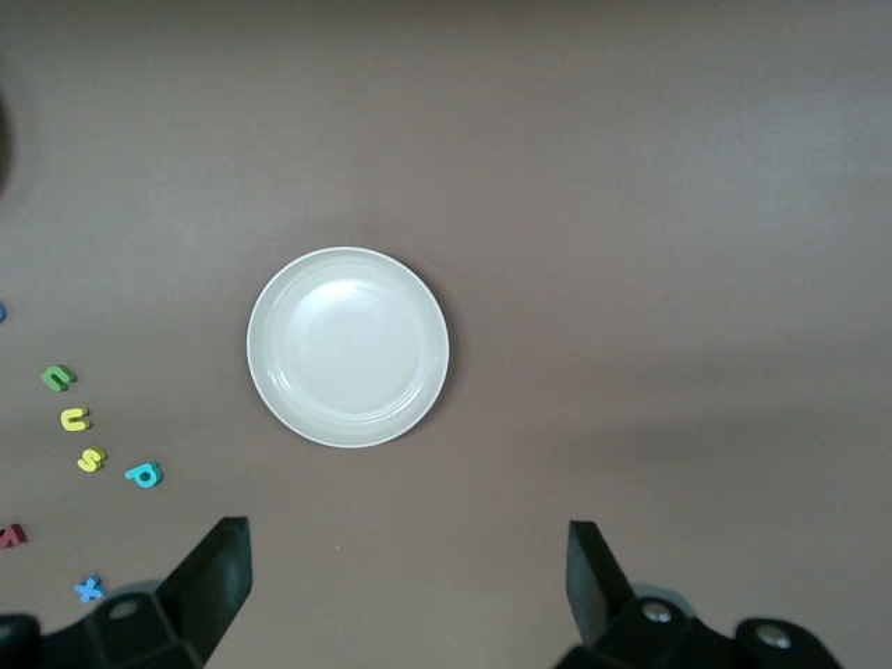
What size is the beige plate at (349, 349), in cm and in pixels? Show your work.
True size ~ 20.0 cm
Edges: (245, 347), (449, 347)
Size in the image = 449 - 245 = 204 px
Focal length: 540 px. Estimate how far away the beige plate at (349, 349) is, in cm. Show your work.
Depth = focal length * true size / size in the image = 540 * 20.0 / 204 = 52.9 cm
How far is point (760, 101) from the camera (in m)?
0.51
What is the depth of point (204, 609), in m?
0.12
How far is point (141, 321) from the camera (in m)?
0.55
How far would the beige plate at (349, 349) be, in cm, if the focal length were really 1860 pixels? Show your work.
Depth = focal length * true size / size in the image = 1860 * 20.0 / 204 = 182.4 cm
